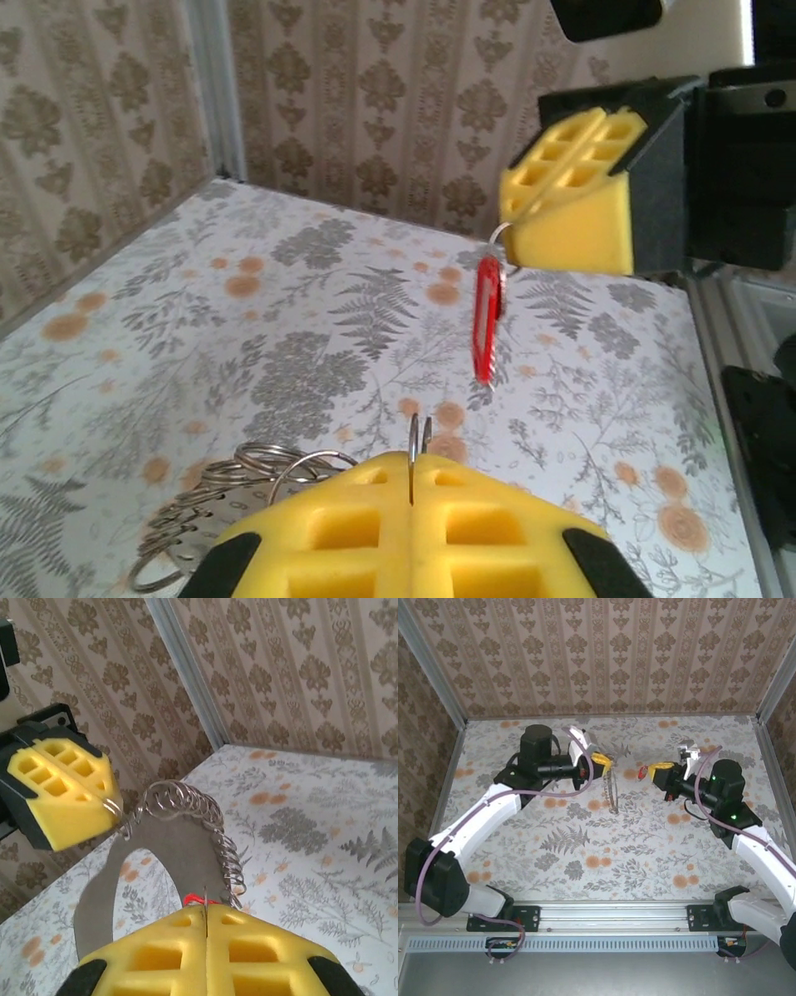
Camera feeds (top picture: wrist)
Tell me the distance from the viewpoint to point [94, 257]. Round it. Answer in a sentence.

The estimated depth of point [94, 257] from the camera is 60 centimetres.

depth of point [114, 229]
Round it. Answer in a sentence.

Along the camera's viewing axis, point [114, 229] is 63 centimetres out.

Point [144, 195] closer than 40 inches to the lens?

yes

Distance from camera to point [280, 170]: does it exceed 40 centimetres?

yes

